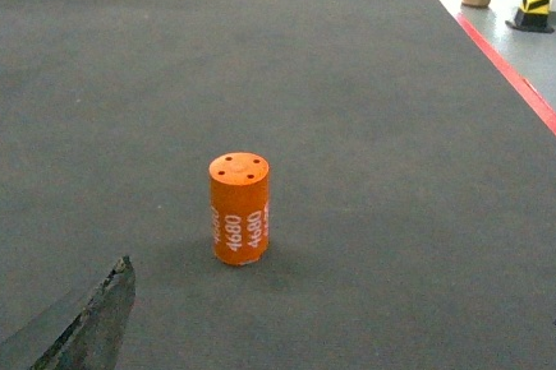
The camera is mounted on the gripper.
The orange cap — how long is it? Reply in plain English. A ruler laid along the orange cap would read about 8.6 centimeters.
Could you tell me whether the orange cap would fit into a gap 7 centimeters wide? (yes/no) yes
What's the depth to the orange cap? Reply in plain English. The depth of the orange cap is 36.7 centimeters.
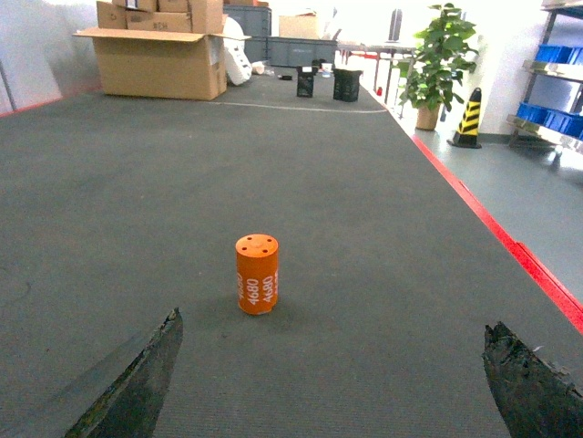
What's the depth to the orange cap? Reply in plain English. The depth of the orange cap is 36.8 centimeters.
